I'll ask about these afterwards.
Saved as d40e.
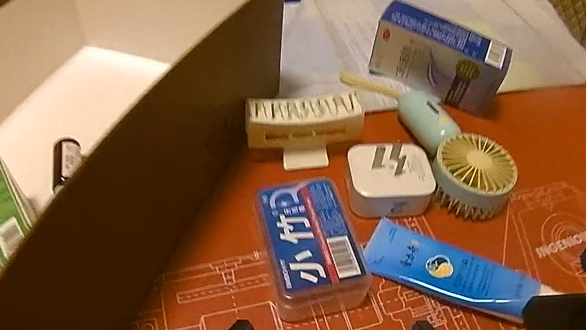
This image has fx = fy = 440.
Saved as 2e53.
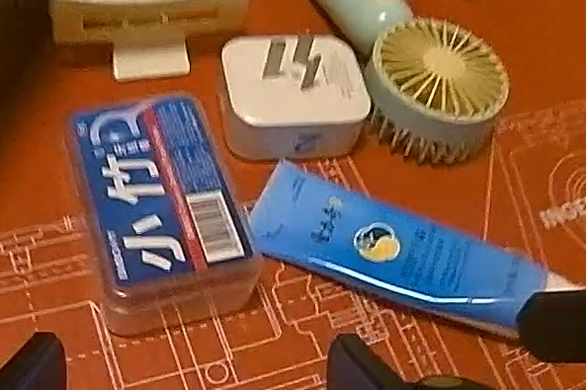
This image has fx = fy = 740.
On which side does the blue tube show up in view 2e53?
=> right
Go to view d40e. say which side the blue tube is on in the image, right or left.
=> right
